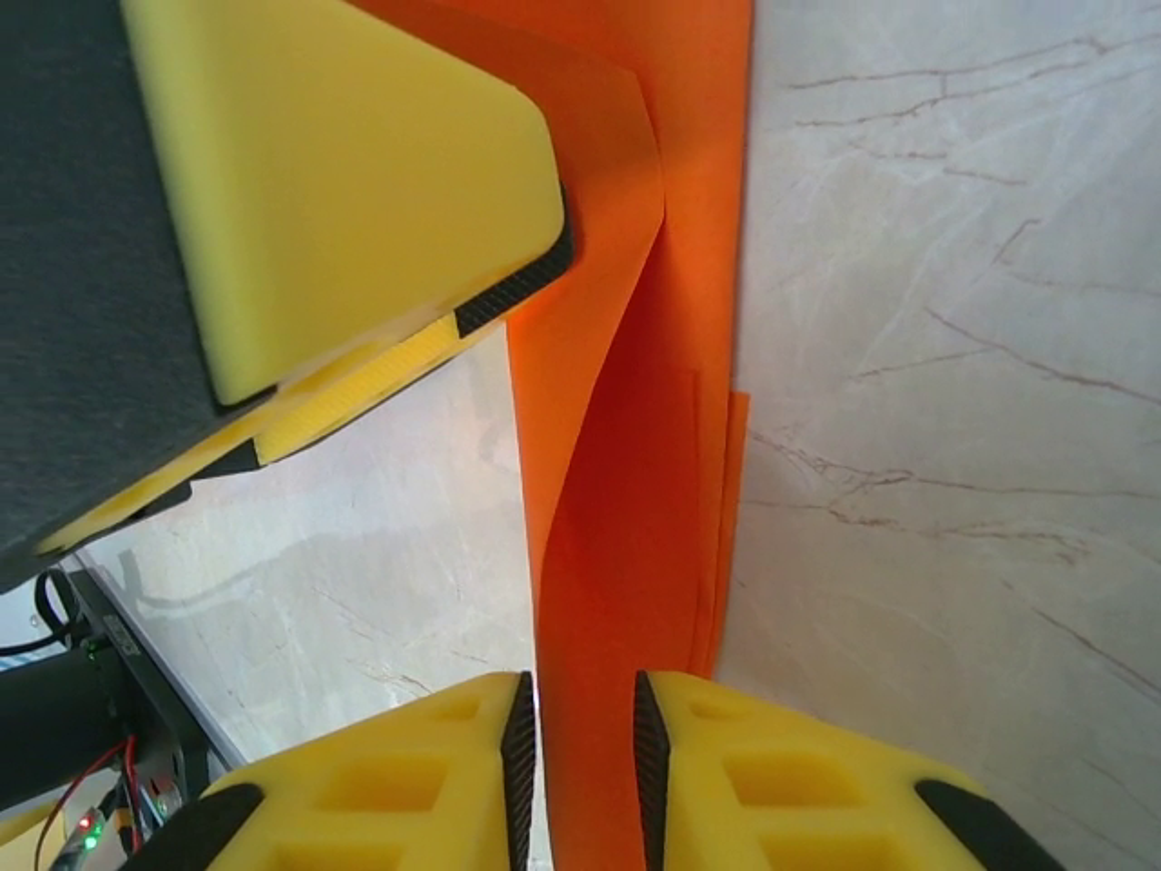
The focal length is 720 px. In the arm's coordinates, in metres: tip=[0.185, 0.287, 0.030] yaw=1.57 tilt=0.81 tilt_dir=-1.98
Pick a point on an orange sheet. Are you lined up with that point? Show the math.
Orange sheet: pixel (630, 421)
Going straight down, the gripper lands at: (678, 653)
Offset right in the image ≈ -0.007 m
Offset up in the image ≈ 0.035 m
Image right, in the arm's axes = (cos(yaw), sin(yaw)) = (cos(1.57), sin(1.57)) = (0.001, 1.000)
Image up, in the arm's axes = (-sin(yaw), cos(yaw)) = (-1.000, 0.001)
Move = offset right * image right + offset up * image up = -0.007 * (0.001, 1.000) + 0.035 * (-1.000, 0.001) = (-0.035, -0.007) m
Target = tip + move = (0.185, 0.287) + (-0.035, -0.007) = (0.150, 0.280) m
Length of the move = sqrt((-0.035)^2 + (-0.007)^2) = 0.036 m
Lined up (within 0.02 m)? 0.036 >= 0.02, so no
